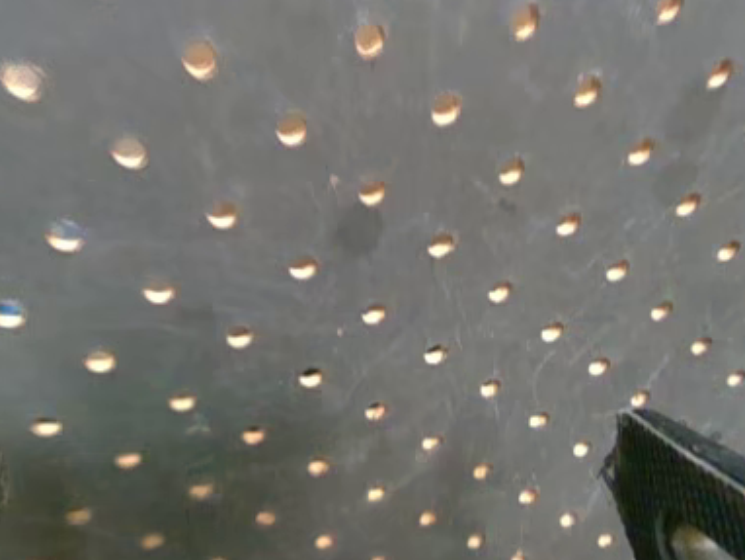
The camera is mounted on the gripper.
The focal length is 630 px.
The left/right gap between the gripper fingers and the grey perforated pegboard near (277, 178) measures 0.4 centimetres left.
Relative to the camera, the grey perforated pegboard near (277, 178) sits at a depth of 10.5 centimetres.
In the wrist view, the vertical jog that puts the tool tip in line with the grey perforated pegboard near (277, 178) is 3.4 centimetres up.
